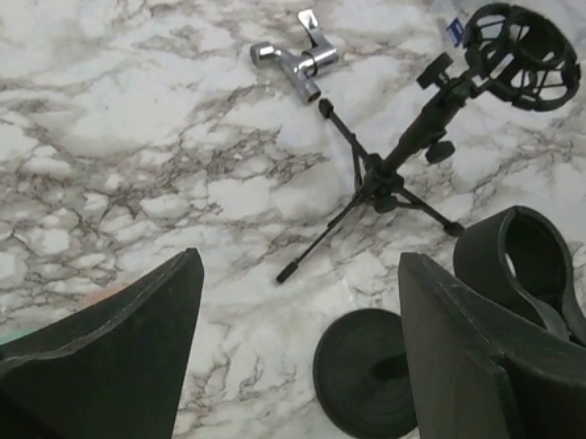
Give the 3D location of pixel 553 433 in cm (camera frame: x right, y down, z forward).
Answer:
(2.9, 2.3, 5.5)

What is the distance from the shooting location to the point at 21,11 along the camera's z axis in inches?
19.29

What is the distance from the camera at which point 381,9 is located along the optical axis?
614 mm

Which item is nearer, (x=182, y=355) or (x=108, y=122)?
(x=182, y=355)

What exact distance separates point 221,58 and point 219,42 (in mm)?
20

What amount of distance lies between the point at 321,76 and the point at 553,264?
0.36m

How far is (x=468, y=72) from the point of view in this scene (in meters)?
0.34

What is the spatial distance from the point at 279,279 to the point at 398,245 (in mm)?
127

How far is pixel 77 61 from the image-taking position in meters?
0.48

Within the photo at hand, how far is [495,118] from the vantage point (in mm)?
596

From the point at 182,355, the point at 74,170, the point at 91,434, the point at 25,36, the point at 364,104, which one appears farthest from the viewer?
the point at 364,104

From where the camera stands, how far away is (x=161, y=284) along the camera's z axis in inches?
4.65

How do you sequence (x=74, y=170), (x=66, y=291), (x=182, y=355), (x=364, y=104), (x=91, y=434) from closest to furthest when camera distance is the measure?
(x=91, y=434)
(x=182, y=355)
(x=66, y=291)
(x=74, y=170)
(x=364, y=104)

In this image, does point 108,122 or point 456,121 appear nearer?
point 108,122

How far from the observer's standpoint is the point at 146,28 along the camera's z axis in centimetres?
51.8

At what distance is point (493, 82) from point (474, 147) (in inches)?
9.36

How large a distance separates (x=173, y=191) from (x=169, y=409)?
35.3 centimetres

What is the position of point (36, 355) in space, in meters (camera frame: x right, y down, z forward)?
(-0.037, 0.020, 0.078)

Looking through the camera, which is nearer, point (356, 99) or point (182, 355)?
point (182, 355)

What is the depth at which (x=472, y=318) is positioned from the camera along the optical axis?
0.09m

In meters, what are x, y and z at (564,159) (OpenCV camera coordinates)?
(0.329, -0.073, 0.601)

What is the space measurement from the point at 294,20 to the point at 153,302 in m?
0.52

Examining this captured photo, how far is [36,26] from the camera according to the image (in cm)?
48.8
